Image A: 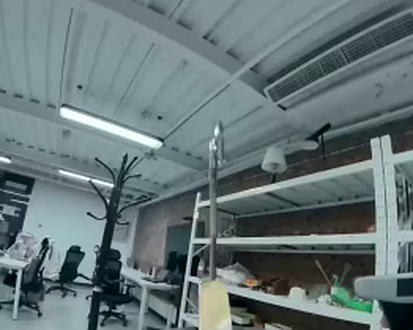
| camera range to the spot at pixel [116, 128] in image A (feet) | 8.6 |
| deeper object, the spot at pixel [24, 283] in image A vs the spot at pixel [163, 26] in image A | spot at pixel [24, 283] in image A |
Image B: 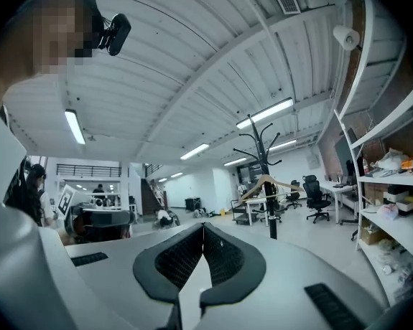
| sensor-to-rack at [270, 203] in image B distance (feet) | 2.2 |
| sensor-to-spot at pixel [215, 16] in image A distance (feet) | 5.6 |
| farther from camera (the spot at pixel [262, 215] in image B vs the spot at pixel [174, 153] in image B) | spot at pixel [174, 153] in image B |
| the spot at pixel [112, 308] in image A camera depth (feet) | 10.6 |
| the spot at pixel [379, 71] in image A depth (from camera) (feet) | 4.7 |
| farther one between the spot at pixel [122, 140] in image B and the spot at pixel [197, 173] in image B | spot at pixel [197, 173] in image B |
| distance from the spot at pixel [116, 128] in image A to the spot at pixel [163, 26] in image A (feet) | 4.3 |
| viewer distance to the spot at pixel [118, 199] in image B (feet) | 9.2 |
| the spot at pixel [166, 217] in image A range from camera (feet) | 16.3 |
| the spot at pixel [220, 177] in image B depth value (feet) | 17.2 |
